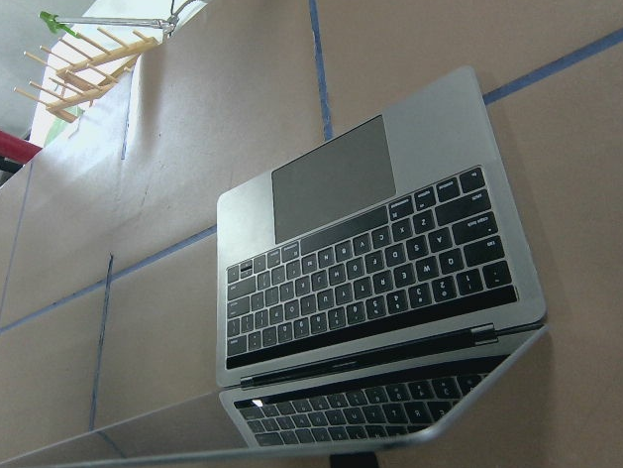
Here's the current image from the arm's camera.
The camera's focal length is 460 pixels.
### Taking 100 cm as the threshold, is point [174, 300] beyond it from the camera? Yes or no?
No.

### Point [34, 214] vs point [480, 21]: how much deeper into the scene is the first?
The difference in camera distance, point [34, 214] minus point [480, 21], is 54.8 cm.

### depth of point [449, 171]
The z-distance from the camera to point [449, 171] is 35.5 cm.

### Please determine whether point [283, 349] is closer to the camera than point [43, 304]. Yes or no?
Yes.

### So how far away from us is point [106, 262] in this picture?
The camera's distance to point [106, 262] comes out to 67.9 cm.

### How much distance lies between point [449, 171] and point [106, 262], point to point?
The straight-line distance between point [449, 171] and point [106, 262] is 53.1 cm.

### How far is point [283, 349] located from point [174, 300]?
The straight-line distance between point [283, 349] and point [174, 300] is 19.5 cm.

